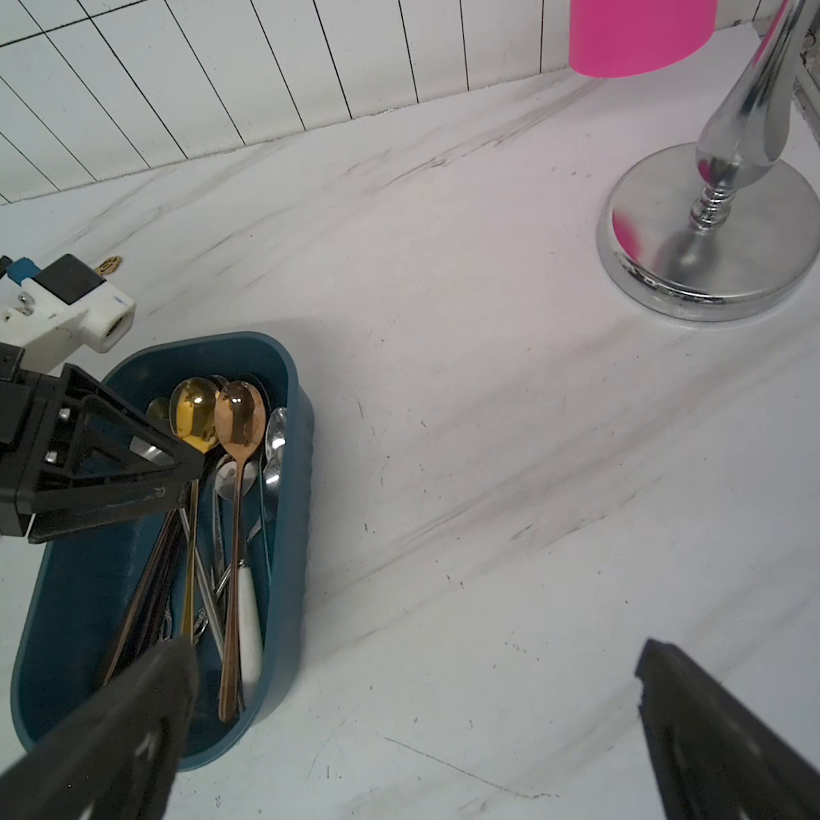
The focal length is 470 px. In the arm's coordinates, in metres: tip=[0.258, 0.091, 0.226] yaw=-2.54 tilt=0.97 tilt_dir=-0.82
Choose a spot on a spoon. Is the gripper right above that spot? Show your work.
Spoon: pixel (246, 600)
Going straight down, the gripper lands at: (485, 669)
Gap right in the picture: about -0.156 m
Gap up in the picture: about 0.037 m
Picture right, in the arm's axes = (cos(yaw), sin(yaw)) = (cos(-2.54), sin(-2.54)) = (-0.824, -0.566)
Picture up, in the arm's axes = (-sin(yaw), cos(yaw)) = (0.566, -0.824)
Move = gap right * picture right + gap up * picture up = -0.156 * (-0.824, -0.566) + 0.037 * (0.566, -0.824) = (0.149, 0.058) m
Goal = tip + move = (0.258, 0.091) + (0.149, 0.058) = (0.407, 0.149) m
Length of the move = sqrt(0.149^2 + 0.058^2) = 0.160 m
Lined up (within 0.02 m)? 0.160 >= 0.02, so no
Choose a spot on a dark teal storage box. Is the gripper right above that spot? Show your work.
Dark teal storage box: pixel (293, 548)
Going straight down, the gripper lands at: (485, 669)
Gap right in the picture: about -0.120 m
Gap up in the picture: about 0.064 m
Picture right, in the arm's axes = (cos(yaw), sin(yaw)) = (cos(-2.54), sin(-2.54)) = (-0.824, -0.566)
Picture up, in the arm's axes = (-sin(yaw), cos(yaw)) = (0.566, -0.824)
Move = gap right * picture right + gap up * picture up = -0.120 * (-0.824, -0.566) + 0.064 * (0.566, -0.824) = (0.135, 0.015) m
Goal = tip + move = (0.258, 0.091) + (0.135, 0.015) = (0.393, 0.106) m
Length of the move = sqrt(0.135^2 + 0.015^2) = 0.136 m
Lined up (within 0.02 m)? 0.136 >= 0.02, so no
